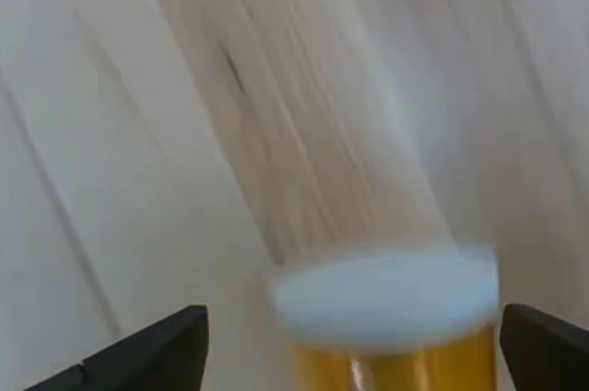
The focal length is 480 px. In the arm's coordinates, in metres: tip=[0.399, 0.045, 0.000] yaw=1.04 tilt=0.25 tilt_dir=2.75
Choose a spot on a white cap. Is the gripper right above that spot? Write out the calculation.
White cap: pixel (399, 302)
Spot straight below the gripper: (356, 318)
Offset right in the picture ≈ 0.010 m
Offset up in the picture ≈ 0.003 m
Picture right, in the arm's axes = (cos(yaw), sin(yaw)) = (cos(1.04), sin(1.04)) = (0.506, 0.862)
Picture up, in the arm's axes = (-sin(yaw), cos(yaw)) = (-0.862, 0.506)
Move = offset right × picture right + offset up × picture up = 0.010 × (0.506, 0.862) + 0.003 × (-0.862, 0.506) = (0.002, 0.010) m
Goal = tip + move = (0.399, 0.045) + (0.002, 0.010) = (0.401, 0.055) m
Length of the move = √(0.002² + 0.010²) = 0.010 m
Lined up (within 0.02 m)? 0.010 < 0.02, so yes
